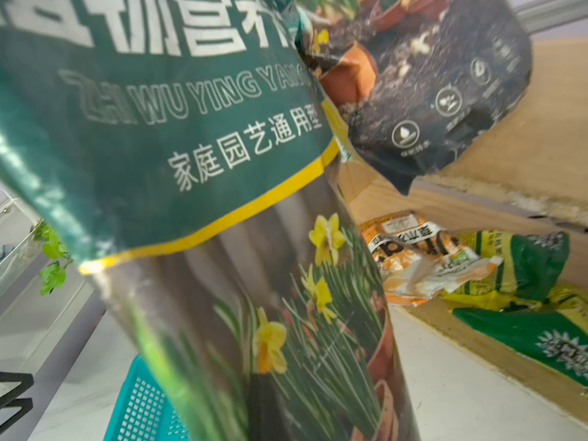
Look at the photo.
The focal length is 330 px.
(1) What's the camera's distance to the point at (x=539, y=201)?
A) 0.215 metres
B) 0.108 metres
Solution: A
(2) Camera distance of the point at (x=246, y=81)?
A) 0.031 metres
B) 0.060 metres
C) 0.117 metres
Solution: C
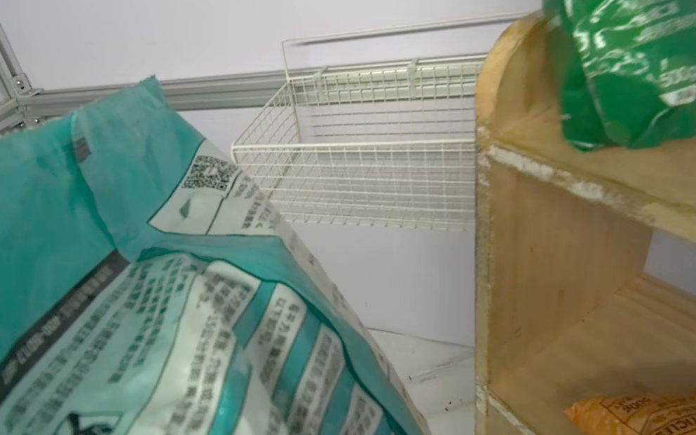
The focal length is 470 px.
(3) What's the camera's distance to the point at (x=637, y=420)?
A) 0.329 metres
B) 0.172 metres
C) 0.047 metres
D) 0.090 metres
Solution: A
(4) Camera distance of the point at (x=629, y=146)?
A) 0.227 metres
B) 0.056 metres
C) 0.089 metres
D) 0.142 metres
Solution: A
